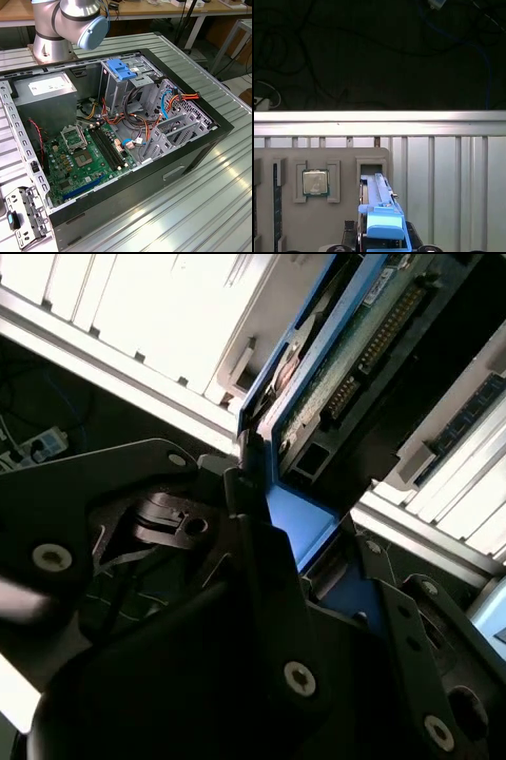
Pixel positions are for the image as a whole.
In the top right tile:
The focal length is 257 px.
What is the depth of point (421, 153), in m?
0.377
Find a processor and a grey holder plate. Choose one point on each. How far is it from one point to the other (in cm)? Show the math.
Processor: at (315, 183), depth ≈ 35.4 cm
Grey holder plate: at (287, 233), depth ≈ 36.6 cm
Offset in the image plane ≈ 8.7 cm
Depth offset = 36.6 - 35.4 = 1.2 cm
Total distance = √(offset in the image plane² + depth offset²) = √(8.7² + 1.2²) = 8.8 cm
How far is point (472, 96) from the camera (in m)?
1.225
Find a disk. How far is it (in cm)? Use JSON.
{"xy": [385, 230], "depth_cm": 12.6}
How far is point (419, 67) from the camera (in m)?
1.214
